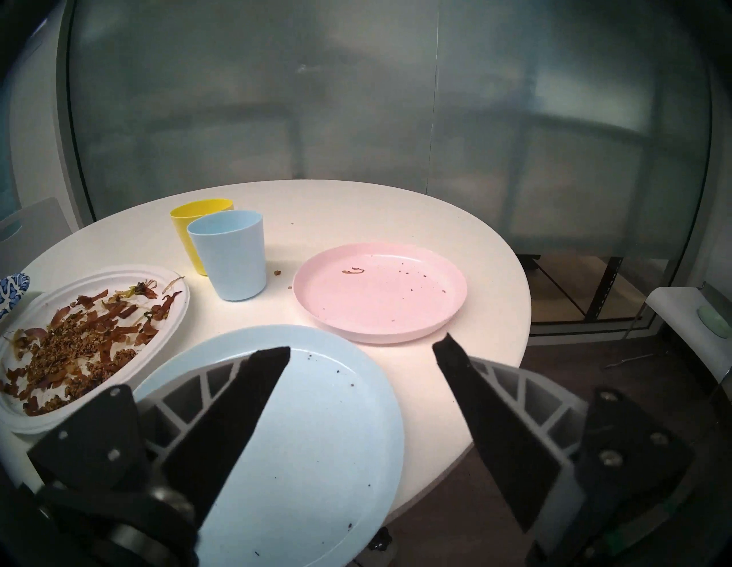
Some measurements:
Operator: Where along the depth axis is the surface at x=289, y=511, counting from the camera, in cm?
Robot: 13.0
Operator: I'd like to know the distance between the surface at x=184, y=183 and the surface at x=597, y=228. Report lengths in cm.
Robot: 155.8
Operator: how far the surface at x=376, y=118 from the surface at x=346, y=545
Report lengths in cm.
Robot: 93.4
